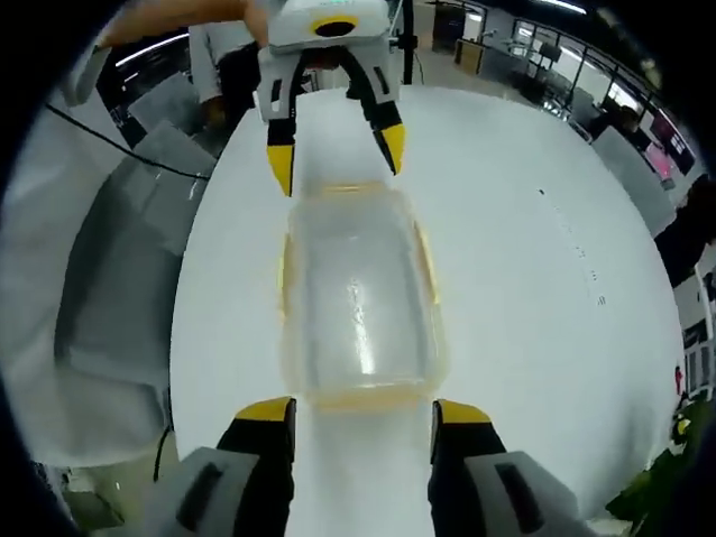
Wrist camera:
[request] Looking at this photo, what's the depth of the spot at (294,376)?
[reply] About 0.203 m from the camera.
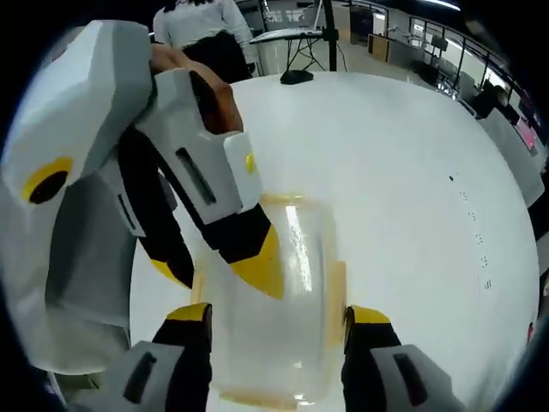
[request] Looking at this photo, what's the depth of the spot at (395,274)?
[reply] About 0.178 m from the camera.
